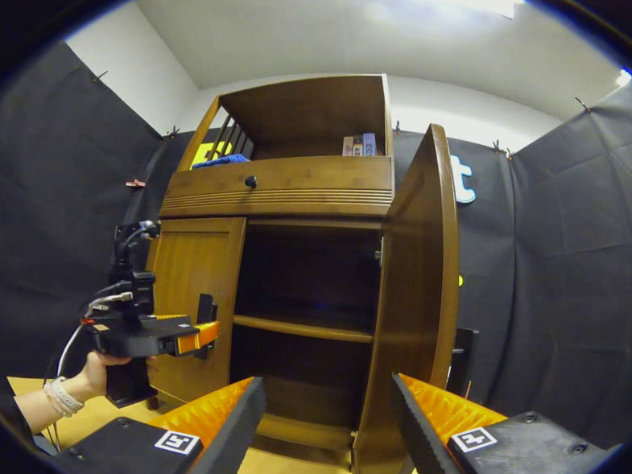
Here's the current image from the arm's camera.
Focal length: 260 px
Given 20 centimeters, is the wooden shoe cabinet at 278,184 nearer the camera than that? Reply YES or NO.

NO

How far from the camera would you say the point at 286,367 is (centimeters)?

72 centimeters

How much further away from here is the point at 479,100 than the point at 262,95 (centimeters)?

73 centimeters

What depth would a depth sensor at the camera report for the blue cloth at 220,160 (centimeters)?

65 centimeters

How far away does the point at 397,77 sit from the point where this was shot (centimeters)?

172 centimeters

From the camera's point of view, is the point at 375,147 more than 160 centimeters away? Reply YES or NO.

NO

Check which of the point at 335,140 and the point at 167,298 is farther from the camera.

the point at 335,140

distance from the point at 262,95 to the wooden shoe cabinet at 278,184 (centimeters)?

54 centimeters

